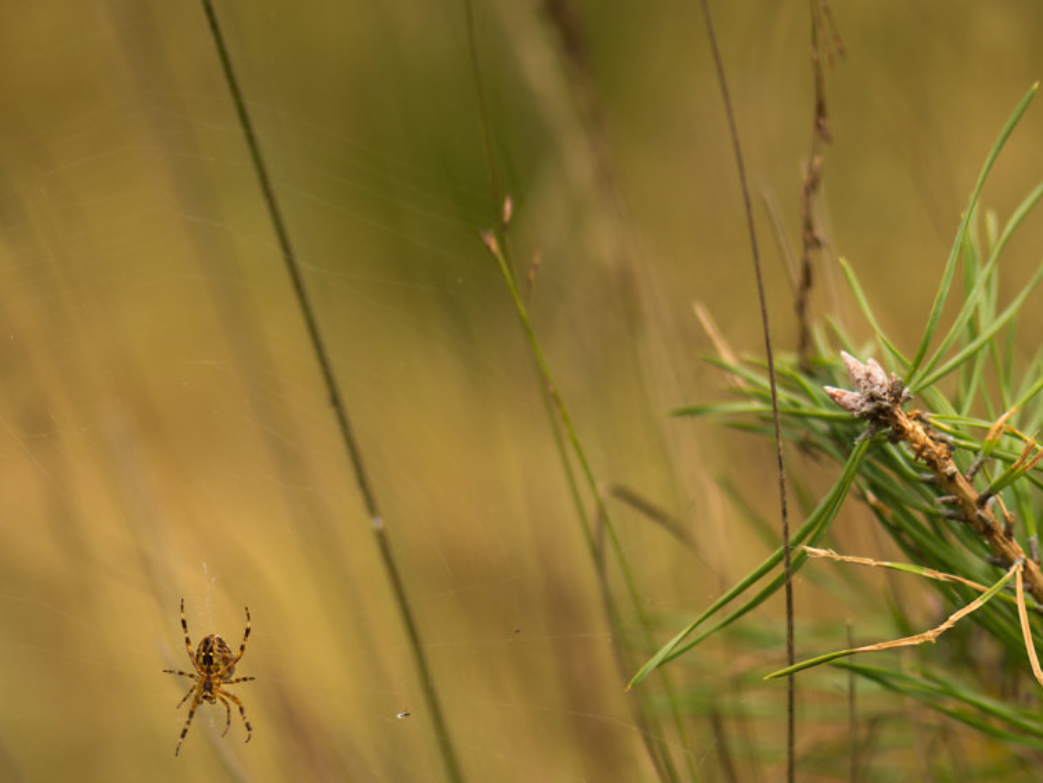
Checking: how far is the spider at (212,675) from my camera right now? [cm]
21.4 centimetres

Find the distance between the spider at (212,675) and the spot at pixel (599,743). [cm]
8.2 centimetres

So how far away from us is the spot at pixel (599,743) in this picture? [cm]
24.2 centimetres

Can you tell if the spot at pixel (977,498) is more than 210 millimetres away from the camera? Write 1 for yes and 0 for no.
0

